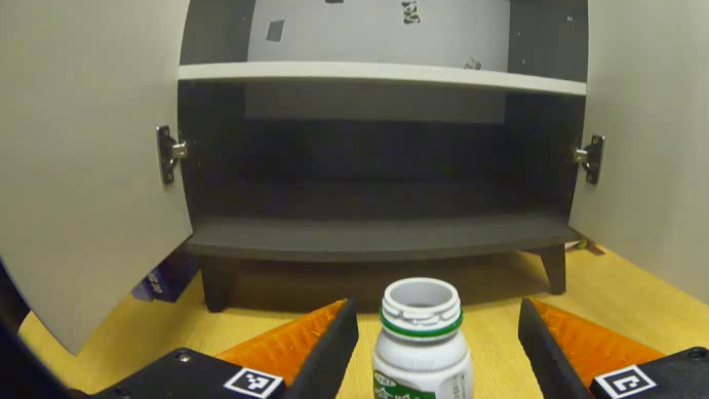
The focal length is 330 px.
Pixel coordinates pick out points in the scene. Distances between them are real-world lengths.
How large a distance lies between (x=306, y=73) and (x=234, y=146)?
265mm

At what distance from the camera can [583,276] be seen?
1.248 feet

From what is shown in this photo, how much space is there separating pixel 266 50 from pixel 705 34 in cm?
64.0

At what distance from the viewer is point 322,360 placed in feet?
0.368

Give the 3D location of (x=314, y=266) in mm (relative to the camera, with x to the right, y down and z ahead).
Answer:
(-62, 111, 472)

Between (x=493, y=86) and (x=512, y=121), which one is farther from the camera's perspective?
(x=512, y=121)

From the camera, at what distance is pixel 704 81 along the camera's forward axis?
0.414 ft

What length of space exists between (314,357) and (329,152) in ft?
1.541

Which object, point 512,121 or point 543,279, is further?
point 512,121

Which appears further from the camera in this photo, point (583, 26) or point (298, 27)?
point (298, 27)

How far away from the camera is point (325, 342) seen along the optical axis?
123mm

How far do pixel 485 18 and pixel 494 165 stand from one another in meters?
0.328

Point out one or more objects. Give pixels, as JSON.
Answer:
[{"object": "cabinet", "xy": [392, 84]}, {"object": "small white bottle", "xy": [421, 377]}]

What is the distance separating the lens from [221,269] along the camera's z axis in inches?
14.71

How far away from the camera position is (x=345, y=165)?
562 mm

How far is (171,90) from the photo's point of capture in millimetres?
279

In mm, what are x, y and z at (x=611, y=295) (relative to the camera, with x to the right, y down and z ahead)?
(326, 168, 327)

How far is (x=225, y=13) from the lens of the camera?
394 millimetres
